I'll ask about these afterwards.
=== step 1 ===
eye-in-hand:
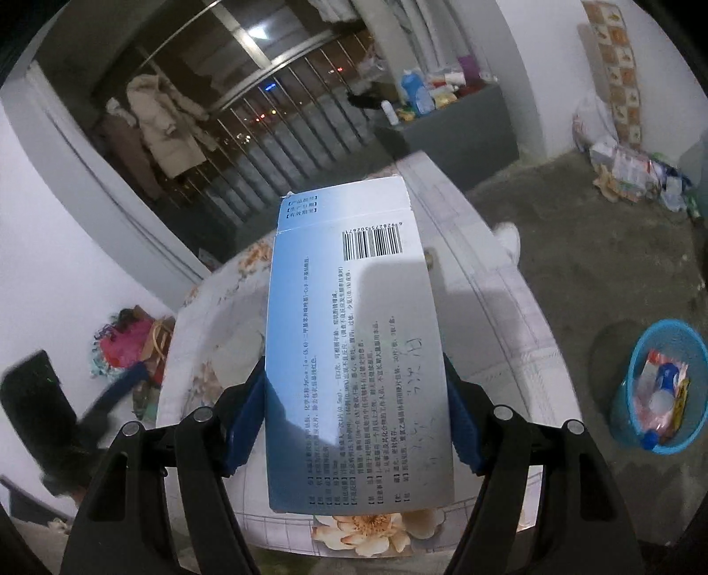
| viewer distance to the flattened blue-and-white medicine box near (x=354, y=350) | 0.106 m |
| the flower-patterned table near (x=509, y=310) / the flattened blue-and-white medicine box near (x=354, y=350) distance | 0.183 m |
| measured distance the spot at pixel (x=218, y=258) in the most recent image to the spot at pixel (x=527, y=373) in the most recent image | 2.148 m |
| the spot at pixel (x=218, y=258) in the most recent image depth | 1.944 m |
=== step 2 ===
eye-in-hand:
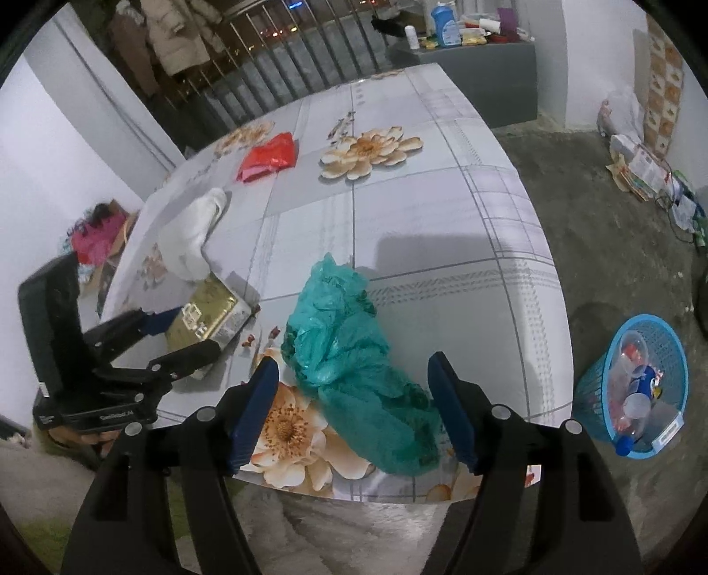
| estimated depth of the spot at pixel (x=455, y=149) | 0.220 m |
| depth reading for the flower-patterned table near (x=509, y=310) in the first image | 0.219 m |
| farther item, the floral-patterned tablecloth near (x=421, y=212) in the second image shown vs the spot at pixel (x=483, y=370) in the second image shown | The floral-patterned tablecloth near (x=421, y=212) in the second image shown |
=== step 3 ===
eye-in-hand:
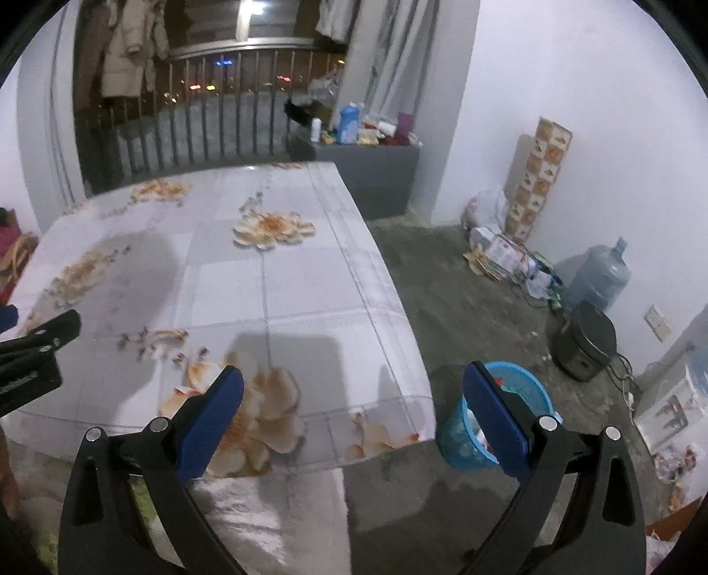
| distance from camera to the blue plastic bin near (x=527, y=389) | 0.530 m |
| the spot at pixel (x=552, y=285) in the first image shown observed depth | 0.647 m |
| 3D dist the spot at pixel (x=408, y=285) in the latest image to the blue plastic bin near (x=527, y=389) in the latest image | 0.613 m |
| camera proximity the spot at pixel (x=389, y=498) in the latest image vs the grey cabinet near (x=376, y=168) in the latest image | The spot at pixel (x=389, y=498) in the latest image |
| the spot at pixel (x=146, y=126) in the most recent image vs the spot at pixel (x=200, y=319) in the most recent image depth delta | 1.297 m |
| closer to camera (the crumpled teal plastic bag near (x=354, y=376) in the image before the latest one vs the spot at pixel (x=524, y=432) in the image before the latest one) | The spot at pixel (x=524, y=432) in the image before the latest one |
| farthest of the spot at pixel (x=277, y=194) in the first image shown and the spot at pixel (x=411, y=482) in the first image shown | The spot at pixel (x=277, y=194) in the first image shown |
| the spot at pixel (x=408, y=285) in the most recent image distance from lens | 1.045 m |
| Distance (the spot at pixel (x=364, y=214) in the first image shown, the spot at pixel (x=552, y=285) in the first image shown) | 0.781 m |
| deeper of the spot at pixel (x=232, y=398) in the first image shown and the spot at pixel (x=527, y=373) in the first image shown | The spot at pixel (x=527, y=373) in the first image shown |
